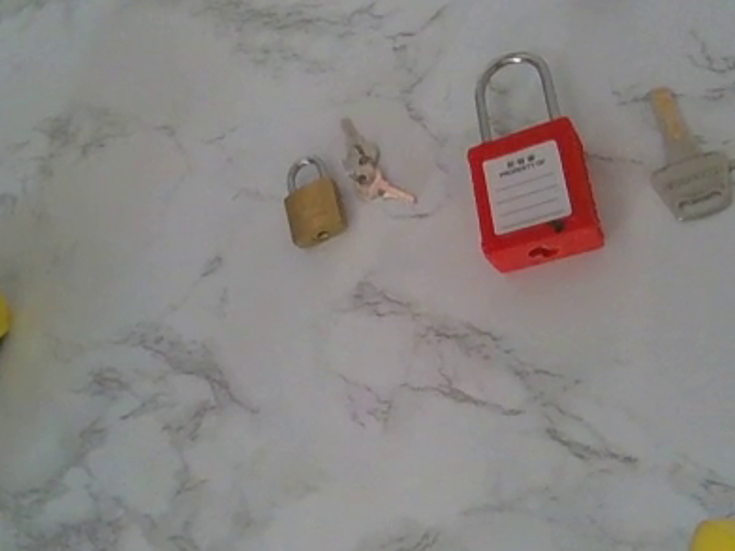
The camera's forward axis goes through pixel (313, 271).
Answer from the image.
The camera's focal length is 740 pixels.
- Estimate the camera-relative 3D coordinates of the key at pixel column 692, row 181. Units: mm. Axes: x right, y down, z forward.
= [129, -31, 250]
